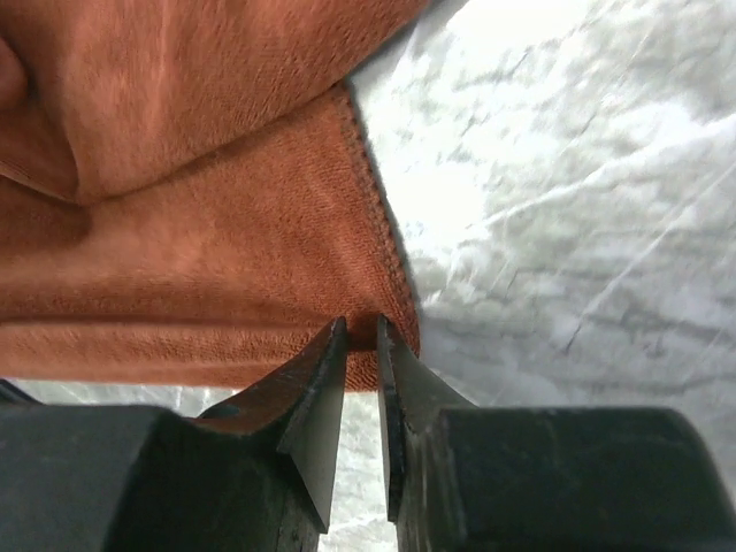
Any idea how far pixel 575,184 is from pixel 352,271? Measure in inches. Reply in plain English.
The segment joining pixel 575,184 and pixel 352,271 has a length of 2.8 in.
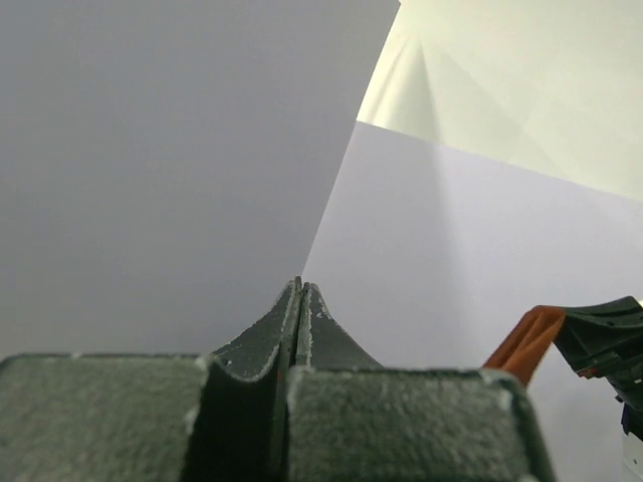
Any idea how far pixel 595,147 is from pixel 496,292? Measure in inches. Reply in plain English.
The segment joining pixel 595,147 and pixel 496,292 has a length of 14.3 in.
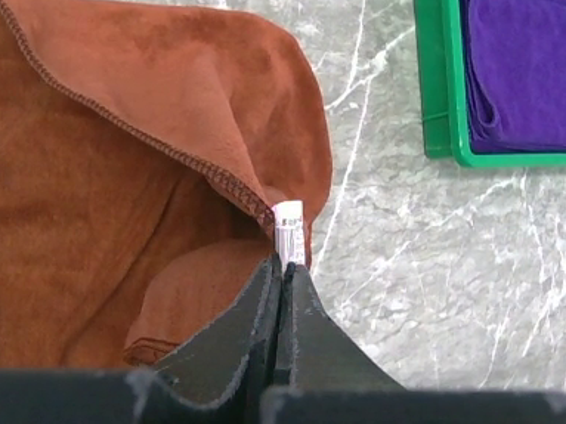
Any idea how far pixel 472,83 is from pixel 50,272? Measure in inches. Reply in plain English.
The segment joining pixel 472,83 and pixel 50,272 has a length of 14.5 in.
